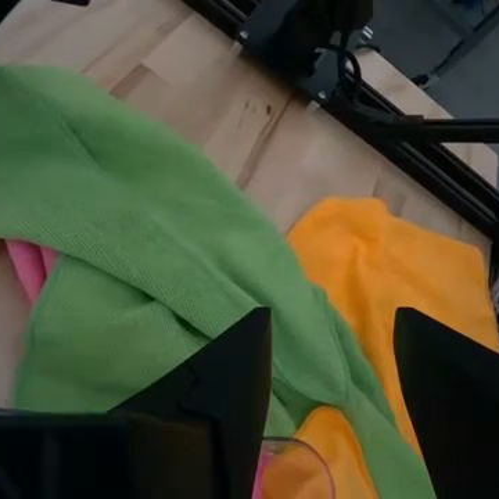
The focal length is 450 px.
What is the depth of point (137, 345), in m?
0.28
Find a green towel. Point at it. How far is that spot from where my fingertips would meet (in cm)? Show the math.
Where the fingertips would meet: pixel (339, 332), depth: about 11.0 cm
Green towel: pixel (0, 151), depth: about 31.6 cm
Forward = object depth - fingertip depth = 31.6 - 11.0 = 20.6 cm
Right of the fingertips: about -22.2 cm
Down from the fingertips: about -9.2 cm
Total distance = sqrt(forward^2 + right^2 + down^2) = sqrt(20.6^2 + (-22.2)^2 + (-9.2)^2) = 31.7 cm
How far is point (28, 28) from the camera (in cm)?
37.8
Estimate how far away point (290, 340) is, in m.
0.35
